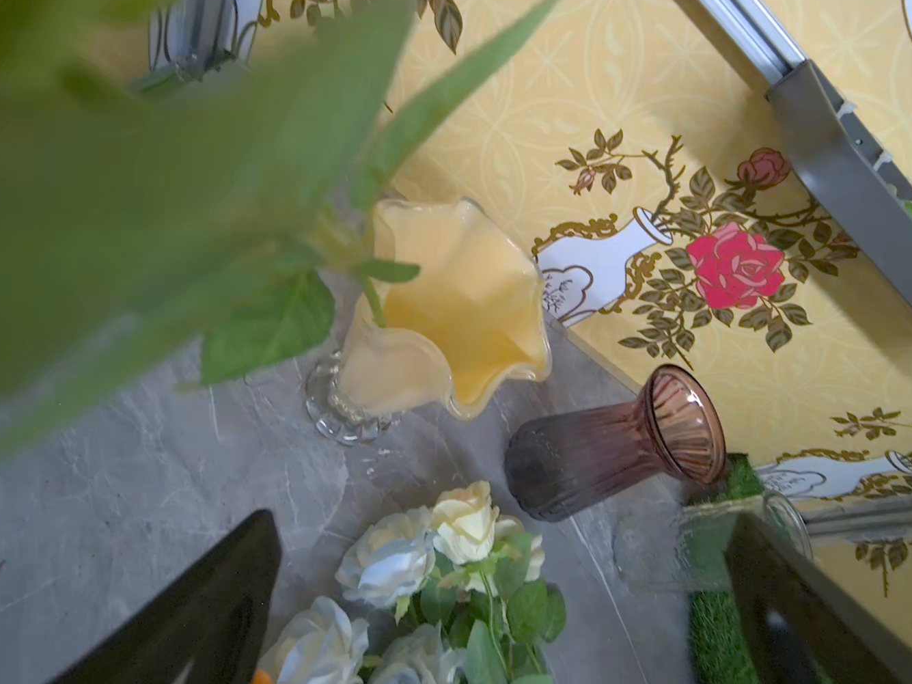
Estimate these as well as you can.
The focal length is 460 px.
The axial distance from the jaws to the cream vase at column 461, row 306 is 25.7 centimeters.
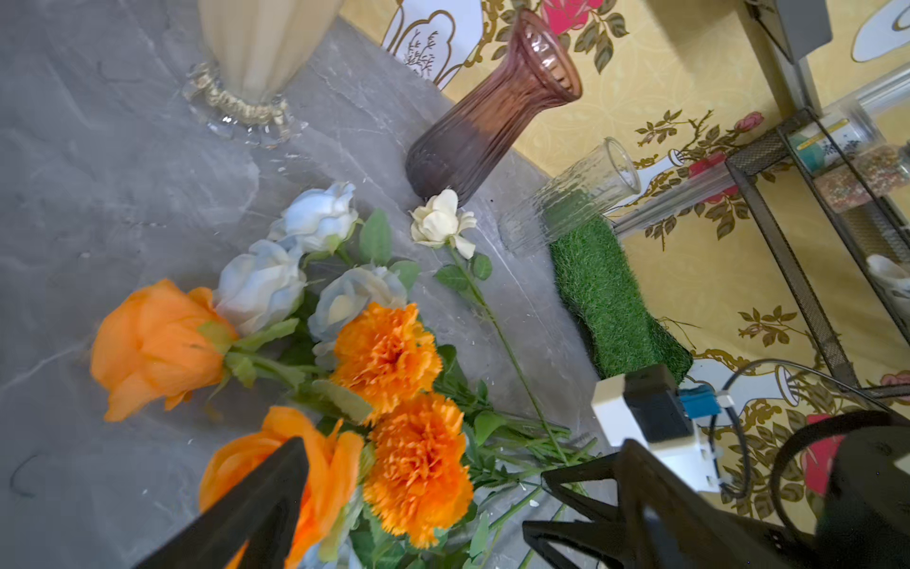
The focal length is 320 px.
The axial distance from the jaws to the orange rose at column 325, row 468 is 2.9 centimeters.
